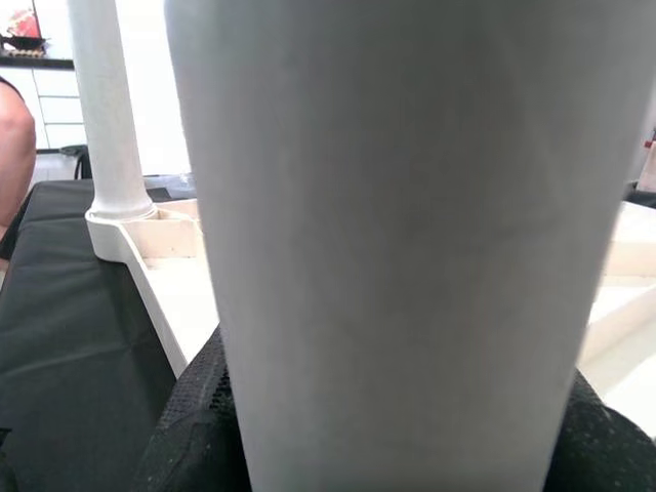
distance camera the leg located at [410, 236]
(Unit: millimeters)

Estimated at 45 mm.

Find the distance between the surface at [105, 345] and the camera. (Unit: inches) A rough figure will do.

About 10 in.

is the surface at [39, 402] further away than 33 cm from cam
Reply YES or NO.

NO.

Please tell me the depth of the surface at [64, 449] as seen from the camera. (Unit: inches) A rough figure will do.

I'd estimate 7 in.

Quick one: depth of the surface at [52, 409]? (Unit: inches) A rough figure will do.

The camera is 8 in from the surface at [52, 409].

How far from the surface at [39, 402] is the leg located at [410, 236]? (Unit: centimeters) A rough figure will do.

24 cm

